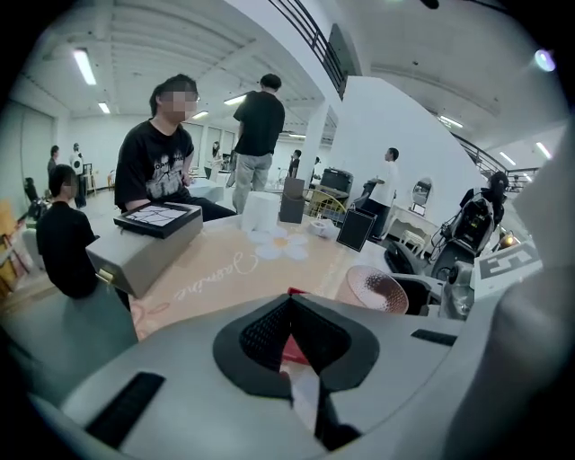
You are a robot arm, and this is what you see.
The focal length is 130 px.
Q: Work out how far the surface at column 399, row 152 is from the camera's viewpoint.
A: Its depth is about 212.7 cm.
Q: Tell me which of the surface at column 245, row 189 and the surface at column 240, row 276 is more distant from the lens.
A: the surface at column 245, row 189
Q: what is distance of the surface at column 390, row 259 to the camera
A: Estimated at 36.4 cm.
